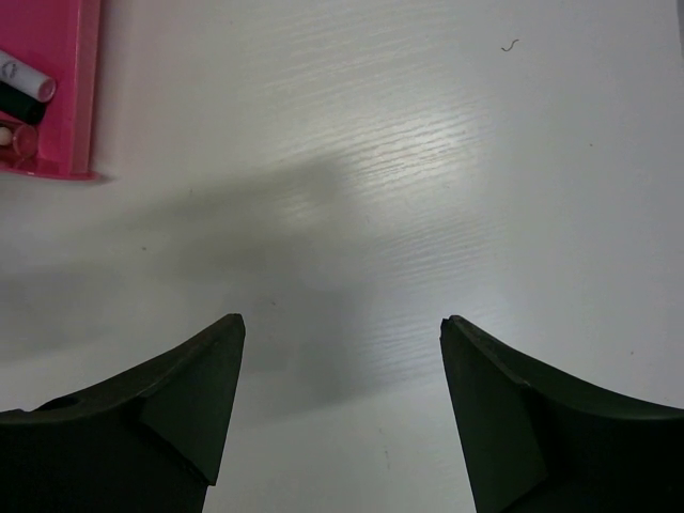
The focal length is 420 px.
* **camera range to the surface at <417, 168>:** 22.9 cm.
* **camera range to the surface at <267, 476>:** 25.8 cm.
* **camera range to the surface at <533, 31>:** 21.9 cm.
* **camera range to the surface at <311, 430>:** 25.3 cm.
